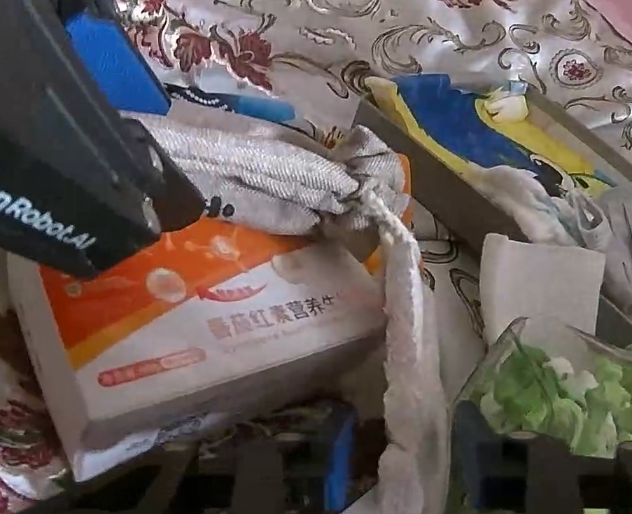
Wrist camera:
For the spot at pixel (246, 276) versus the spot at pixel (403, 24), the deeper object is the spot at pixel (403, 24).
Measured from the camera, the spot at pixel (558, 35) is 55 cm away.
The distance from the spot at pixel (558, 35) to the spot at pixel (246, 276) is 57 cm.
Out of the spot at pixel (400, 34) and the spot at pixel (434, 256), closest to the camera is the spot at pixel (434, 256).
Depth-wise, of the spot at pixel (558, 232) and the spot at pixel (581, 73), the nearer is the spot at pixel (558, 232).
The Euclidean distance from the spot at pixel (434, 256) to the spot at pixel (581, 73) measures 40 cm.
